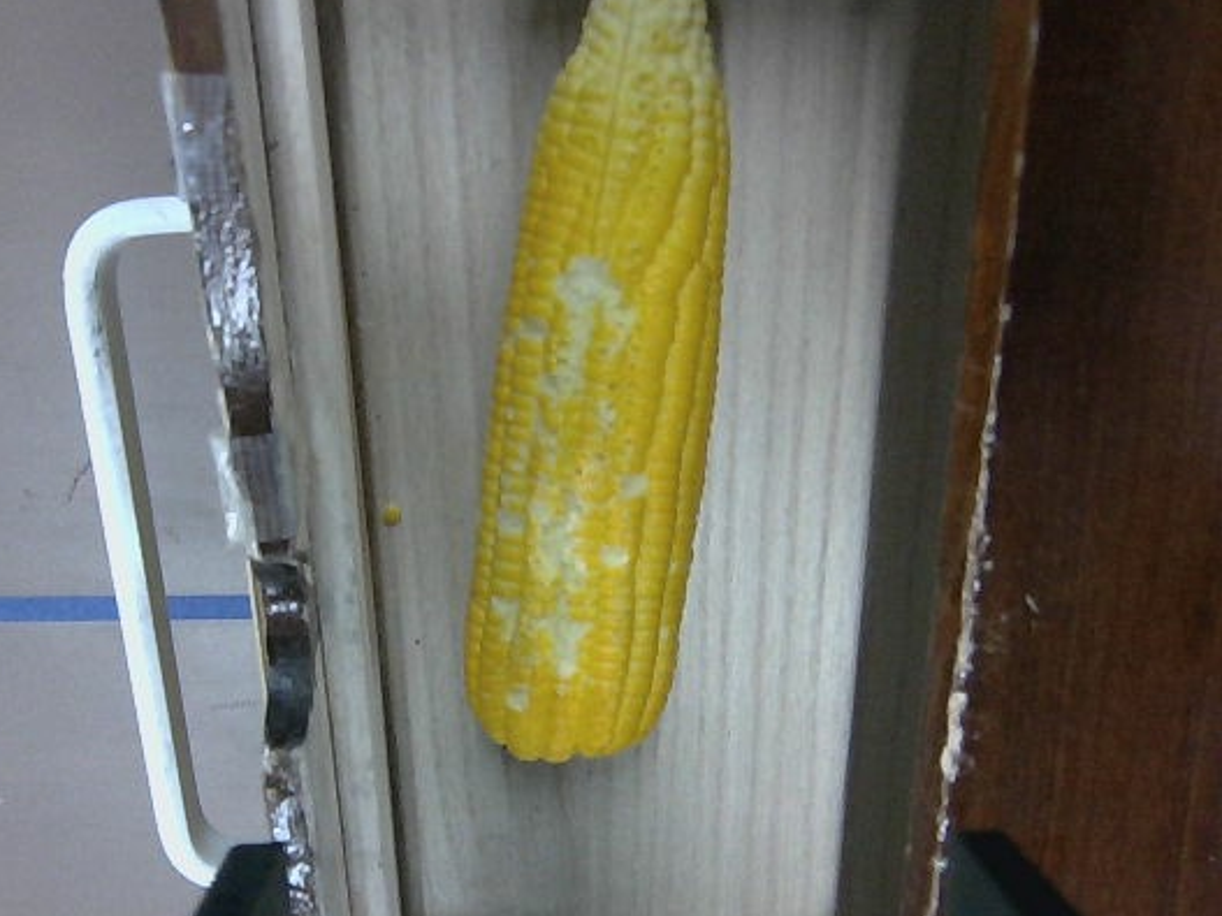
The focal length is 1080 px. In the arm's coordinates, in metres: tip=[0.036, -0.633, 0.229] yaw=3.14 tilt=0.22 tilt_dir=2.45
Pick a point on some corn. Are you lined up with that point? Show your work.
Corn: at (604, 388)
Where the gripper would land: (522, 646)
Offset right in the image ≈ 0.018 m
Offset up in the image ≈ 0.058 m
Image right, in the arm's axes = (cos(yaw), sin(yaw)) = (cos(3.14), sin(3.14)) = (-1.000, 0.002)
Image up, in the arm's axes = (-sin(yaw), cos(yaw)) = (-0.002, -1.000)
Move = offset right * image right + offset up * image up = 0.018 * (-1.000, 0.002) + 0.058 * (-0.002, -1.000) = (-0.018, -0.058) m
Target = tip + move = (0.036, -0.633) + (-0.018, -0.058) = (0.018, -0.691) m
Length of the move = sqrt((-0.018)^2 + (-0.058)^2) = 0.061 m
Lined up (within 0.02 m)? 0.061 >= 0.02, so no
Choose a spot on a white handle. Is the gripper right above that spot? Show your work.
White handle: at (191, 842)
Where the gripper would land: (522, 646)
Offset right in the image ≈ -0.079 m
Offset up in the image ≈ -0.052 m
Image right, in the arm's axes = (cos(yaw), sin(yaw)) = (cos(3.14), sin(3.14)) = (-1.000, 0.002)
Image up, in the arm's axes = (-sin(yaw), cos(yaw)) = (-0.002, -1.000)
Move = offset right * image right + offset up * image up = -0.079 * (-1.000, 0.002) + (-0.052) * (-0.002, -1.000) = (0.079, 0.052) m
Target = tip + move = (0.036, -0.633) + (0.079, 0.052) = (0.115, -0.581) m
Length of the move = sqrt(0.079^2 + 0.052^2) = 0.095 m
Lined up (within 0.02 m)? 0.095 >= 0.02, so no
